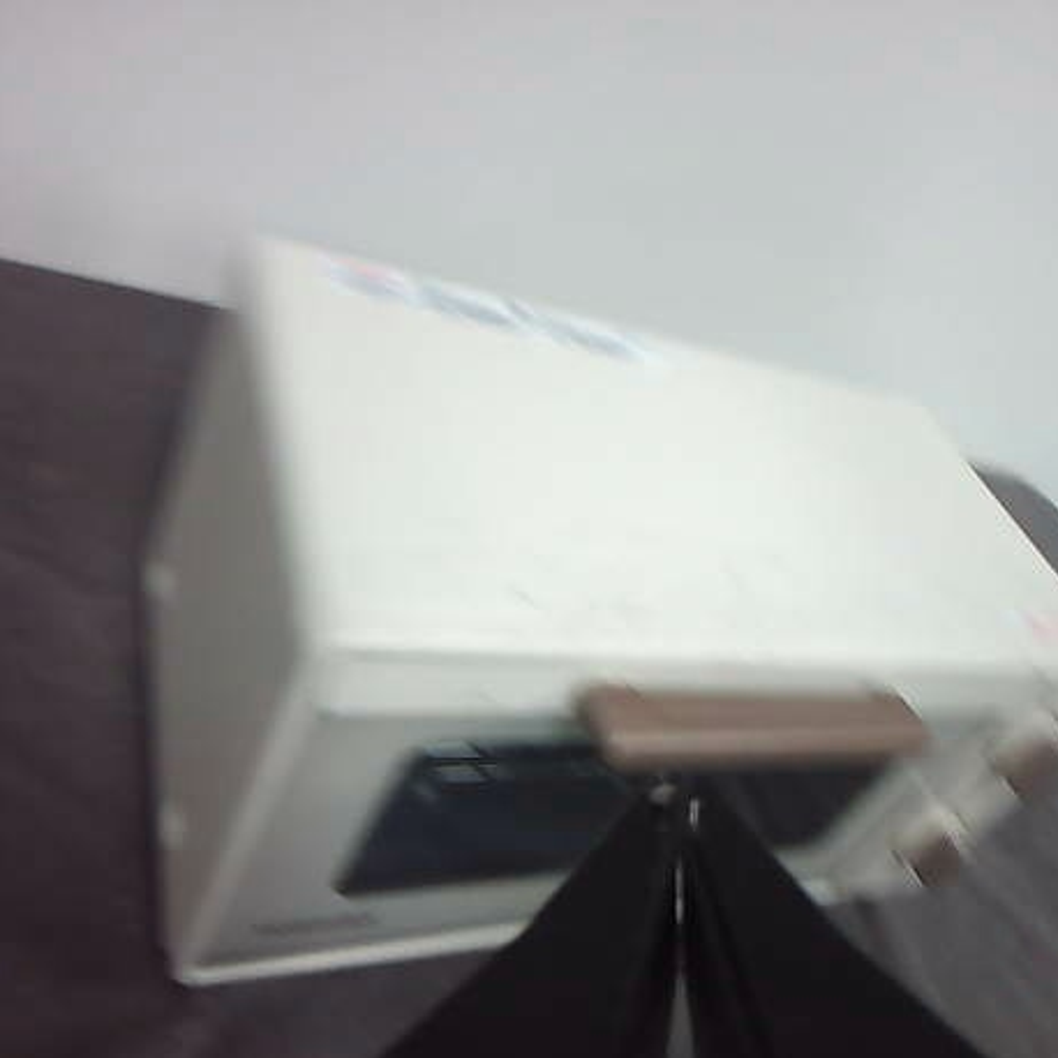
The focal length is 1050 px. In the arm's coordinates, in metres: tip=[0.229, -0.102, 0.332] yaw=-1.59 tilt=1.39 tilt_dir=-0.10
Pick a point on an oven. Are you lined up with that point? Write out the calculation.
Oven: at (620, 532)
Where the gripper would land, going straight down: below the image
Offset right in the image ≈ 0.017 m
Offset up in the image ≈ 0.213 m
Image right, in the arm's axes = (cos(yaw), sin(yaw)) = (cos(-1.59), sin(-1.59)) = (-0.019, -1.000)
Image up, in the arm's axes = (-sin(yaw), cos(yaw)) = (1.000, -0.019)
Move = offset right × image right + offset up × image up = 0.017 × (-0.019, -1.000) + 0.213 × (1.000, -0.019) = (0.213, -0.021) m
New position = tip + move = (0.229, -0.102) + (0.213, -0.021) = (0.442, -0.123) m
Distance to move = √(0.213² + (-0.021)²) = 0.214 m
Lined up (within 0.02 m)? 0.214 ≥ 0.02, so no
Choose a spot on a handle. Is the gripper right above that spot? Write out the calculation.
Handle: at (754, 724)
Where the gripper would land, going straight down: below the image
Offset right in the image ≈ 0.075 m
Offset up in the image ≈ 0.164 m
Image right, in the arm's axes = (cos(yaw), sin(yaw)) = (cos(-1.59), sin(-1.59)) = (-0.019, -1.000)
Image up, in the arm's axes = (-sin(yaw), cos(yaw)) = (1.000, -0.019)
Move = offset right × image right + offset up × image up = 0.075 × (-0.019, -1.000) + 0.164 × (1.000, -0.019) = (0.163, -0.078) m
New position = tip + move = (0.229, -0.102) + (0.163, -0.078) = (0.392, -0.180) m
Distance to move = √(0.163² + (-0.078)²) = 0.181 m
Lined up (within 0.02 m)? 0.181 ≥ 0.02, so no
